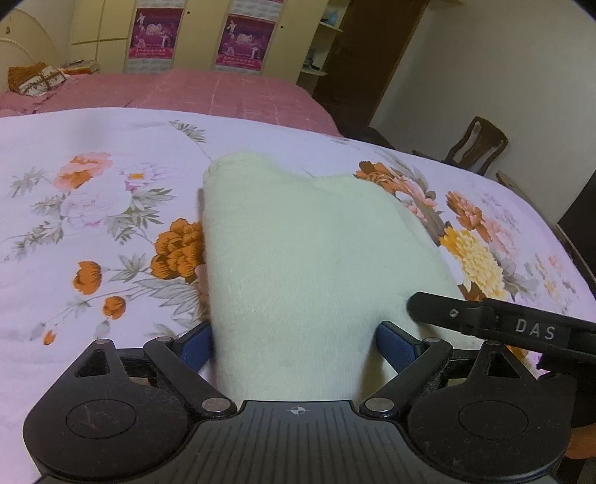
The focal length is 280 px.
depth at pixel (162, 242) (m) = 0.2
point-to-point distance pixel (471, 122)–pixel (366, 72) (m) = 1.3
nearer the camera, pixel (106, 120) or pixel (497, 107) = pixel (106, 120)
